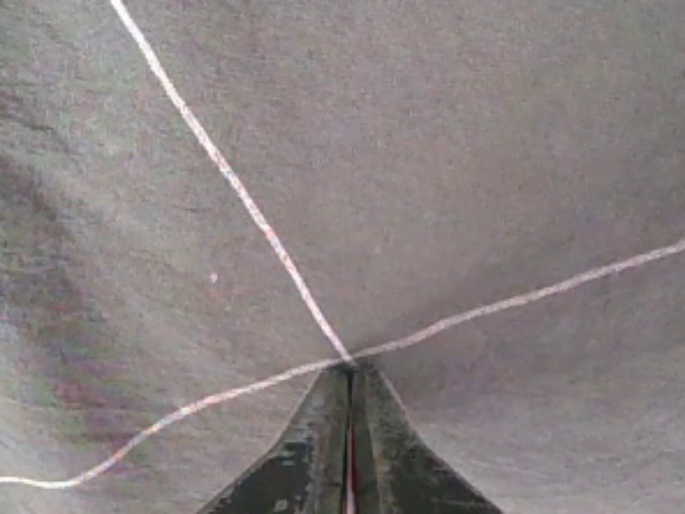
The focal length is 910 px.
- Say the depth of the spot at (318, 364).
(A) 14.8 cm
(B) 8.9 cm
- (A) 14.8 cm
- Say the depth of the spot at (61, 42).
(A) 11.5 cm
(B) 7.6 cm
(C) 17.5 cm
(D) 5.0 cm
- (A) 11.5 cm
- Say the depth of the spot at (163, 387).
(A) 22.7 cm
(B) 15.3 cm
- (B) 15.3 cm
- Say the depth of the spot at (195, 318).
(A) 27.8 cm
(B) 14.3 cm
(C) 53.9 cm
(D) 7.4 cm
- (B) 14.3 cm
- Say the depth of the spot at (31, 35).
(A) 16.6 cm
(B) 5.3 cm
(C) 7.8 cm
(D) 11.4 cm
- (D) 11.4 cm
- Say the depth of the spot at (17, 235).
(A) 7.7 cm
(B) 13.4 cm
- (B) 13.4 cm
